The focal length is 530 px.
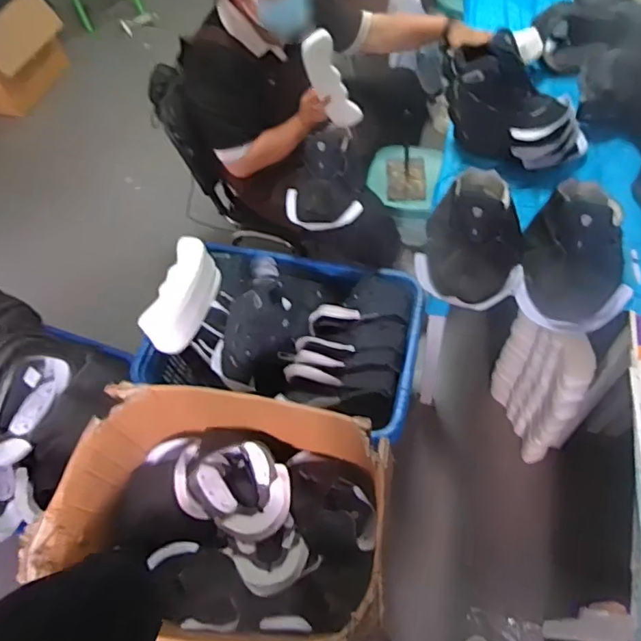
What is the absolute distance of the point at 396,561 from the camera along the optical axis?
1.502 meters

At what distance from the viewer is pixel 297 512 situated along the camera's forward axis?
4.499 ft

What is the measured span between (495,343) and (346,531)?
0.835 metres

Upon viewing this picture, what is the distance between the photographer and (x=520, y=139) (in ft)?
3.848

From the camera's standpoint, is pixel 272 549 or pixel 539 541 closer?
pixel 272 549

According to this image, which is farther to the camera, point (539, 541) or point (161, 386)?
point (539, 541)

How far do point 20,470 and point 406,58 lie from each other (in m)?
2.033

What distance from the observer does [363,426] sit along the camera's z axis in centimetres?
115.7

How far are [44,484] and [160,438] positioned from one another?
12.74 inches

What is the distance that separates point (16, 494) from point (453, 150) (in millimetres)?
1437

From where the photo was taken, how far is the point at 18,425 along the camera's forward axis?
1396mm

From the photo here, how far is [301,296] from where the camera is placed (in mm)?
1531

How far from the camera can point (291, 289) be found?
155.0 cm

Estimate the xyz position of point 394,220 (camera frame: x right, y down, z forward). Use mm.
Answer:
(239, -320, 1675)

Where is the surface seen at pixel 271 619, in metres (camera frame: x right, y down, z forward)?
(-0.116, 0.725, 1.278)

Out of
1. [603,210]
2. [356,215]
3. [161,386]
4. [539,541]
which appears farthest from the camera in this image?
[539,541]

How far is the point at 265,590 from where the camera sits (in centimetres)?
133.6

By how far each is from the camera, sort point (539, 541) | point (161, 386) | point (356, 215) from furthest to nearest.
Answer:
1. point (539, 541)
2. point (356, 215)
3. point (161, 386)

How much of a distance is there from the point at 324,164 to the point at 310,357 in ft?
1.721

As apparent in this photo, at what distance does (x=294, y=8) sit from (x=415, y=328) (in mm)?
911

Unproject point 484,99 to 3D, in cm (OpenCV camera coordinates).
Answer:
(36.5, -48.9, 114.7)

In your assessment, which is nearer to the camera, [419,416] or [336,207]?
[336,207]

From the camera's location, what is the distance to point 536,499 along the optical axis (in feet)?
5.751
